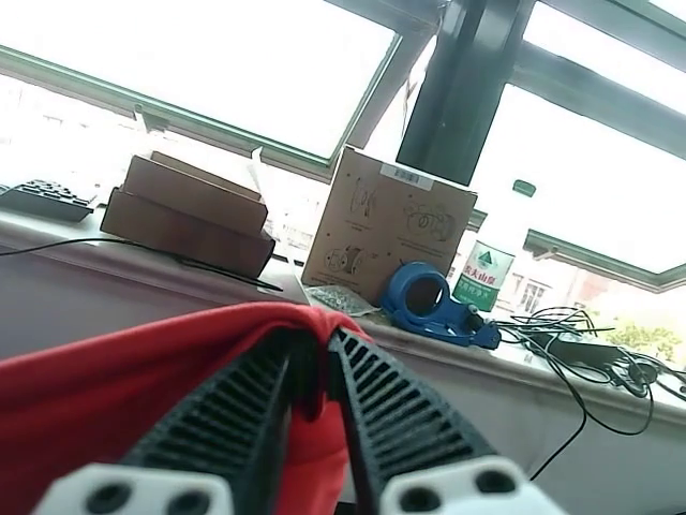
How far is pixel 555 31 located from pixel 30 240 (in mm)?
798

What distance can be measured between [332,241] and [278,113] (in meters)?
0.370

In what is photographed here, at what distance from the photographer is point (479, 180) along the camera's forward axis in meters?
0.925

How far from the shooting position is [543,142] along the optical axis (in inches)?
36.23

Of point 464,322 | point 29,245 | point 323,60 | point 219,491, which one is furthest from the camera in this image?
point 323,60

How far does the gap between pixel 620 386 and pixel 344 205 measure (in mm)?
479

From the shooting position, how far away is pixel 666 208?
39.32 inches

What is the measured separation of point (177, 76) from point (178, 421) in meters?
0.895

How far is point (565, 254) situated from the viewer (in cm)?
101.1

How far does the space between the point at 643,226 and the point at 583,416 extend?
19.50 inches

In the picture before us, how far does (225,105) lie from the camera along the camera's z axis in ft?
2.967

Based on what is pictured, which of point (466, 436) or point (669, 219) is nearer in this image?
point (466, 436)

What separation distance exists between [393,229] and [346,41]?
1.379 feet

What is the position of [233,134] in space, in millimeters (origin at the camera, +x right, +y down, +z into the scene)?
(-193, -213, 903)

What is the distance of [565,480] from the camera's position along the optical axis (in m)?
0.750

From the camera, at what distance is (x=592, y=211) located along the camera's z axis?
98.1 centimetres

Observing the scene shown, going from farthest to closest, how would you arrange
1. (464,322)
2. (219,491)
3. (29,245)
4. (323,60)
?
(323,60), (464,322), (29,245), (219,491)

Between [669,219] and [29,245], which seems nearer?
[29,245]

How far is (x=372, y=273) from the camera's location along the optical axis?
0.672 meters

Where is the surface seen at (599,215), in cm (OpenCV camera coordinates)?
(52.9, -7.0, 98.6)

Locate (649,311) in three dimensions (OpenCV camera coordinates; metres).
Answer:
(0.692, 0.137, 1.085)

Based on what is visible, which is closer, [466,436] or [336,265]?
[466,436]

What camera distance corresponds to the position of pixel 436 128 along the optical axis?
77.7 cm
